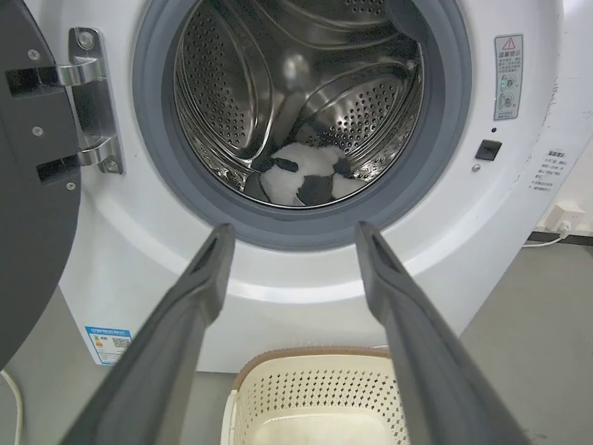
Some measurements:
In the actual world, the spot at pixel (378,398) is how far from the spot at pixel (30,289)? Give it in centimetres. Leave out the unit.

51.6

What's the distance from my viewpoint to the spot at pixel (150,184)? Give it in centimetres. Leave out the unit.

34.8

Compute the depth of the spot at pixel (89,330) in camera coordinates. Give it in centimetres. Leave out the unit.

46.7

